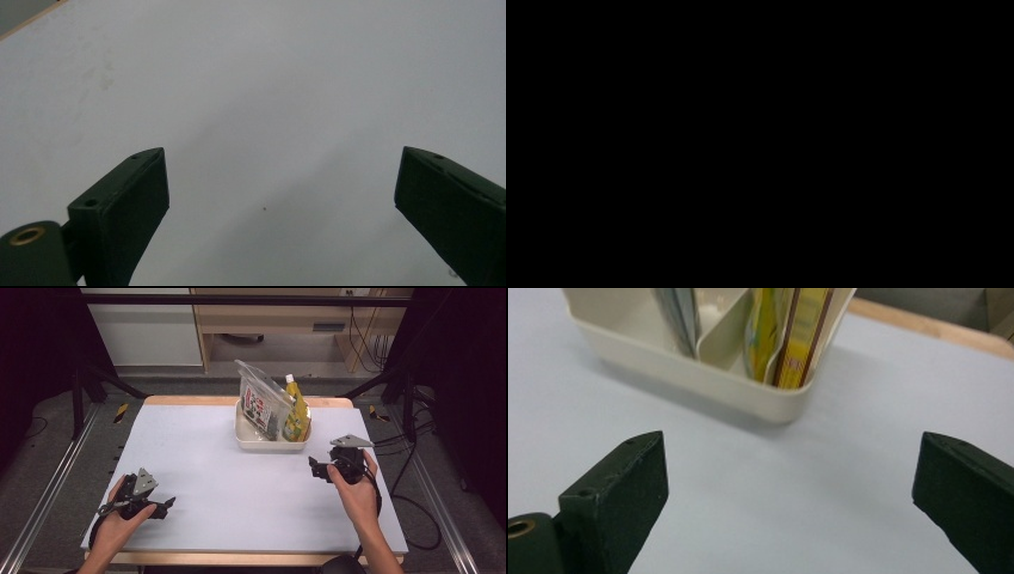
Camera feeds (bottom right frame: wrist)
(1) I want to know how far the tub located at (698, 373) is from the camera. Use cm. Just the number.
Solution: 23.4
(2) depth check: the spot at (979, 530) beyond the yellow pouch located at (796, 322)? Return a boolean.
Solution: False
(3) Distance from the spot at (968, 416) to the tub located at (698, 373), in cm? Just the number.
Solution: 24.7
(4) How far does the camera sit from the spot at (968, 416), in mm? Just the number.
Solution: 280
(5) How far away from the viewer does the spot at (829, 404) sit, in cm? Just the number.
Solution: 28.0
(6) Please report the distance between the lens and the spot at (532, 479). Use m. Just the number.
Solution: 0.224
